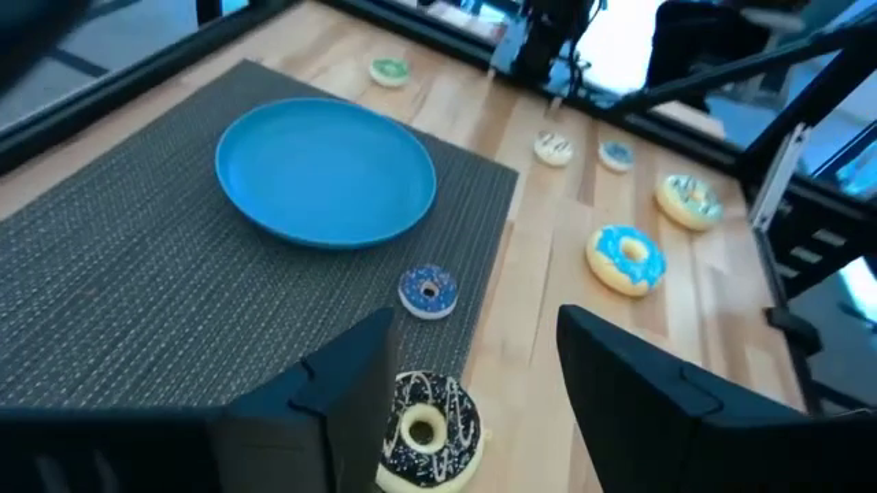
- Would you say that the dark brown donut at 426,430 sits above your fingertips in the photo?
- No.
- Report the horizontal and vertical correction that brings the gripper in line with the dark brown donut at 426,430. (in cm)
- 2.0 centimeters to the left / 15.7 centimeters down.
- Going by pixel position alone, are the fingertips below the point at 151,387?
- No.
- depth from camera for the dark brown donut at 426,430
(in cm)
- 29.4 centimeters.
